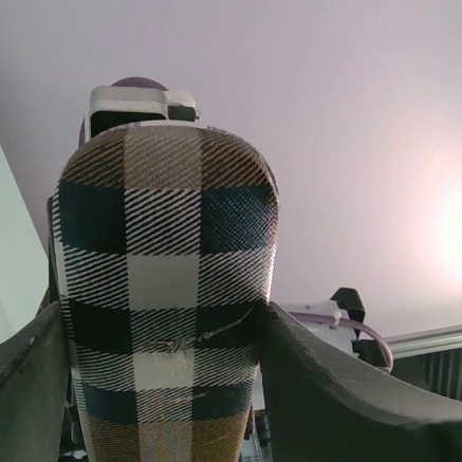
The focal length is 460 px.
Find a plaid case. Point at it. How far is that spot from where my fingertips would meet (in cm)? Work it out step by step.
Where the fingertips would meet: pixel (166, 309), depth ~ 14.9 cm
Plaid case: pixel (164, 205), depth ~ 11.4 cm
Ahead = object depth - fingertip depth = 11.4 - 14.9 = -3.5 cm
Right of the fingertips ~ 0.0 cm
Down from the fingertips ~ -3.0 cm
Distance = sqrt(ahead**2 + right**2 + down**2) = sqrt((-3.5)**2 + 0.0**2 + (-3.0)**2) = 4.6 cm
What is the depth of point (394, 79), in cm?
67.0
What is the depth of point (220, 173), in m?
0.11
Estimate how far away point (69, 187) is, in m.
0.12
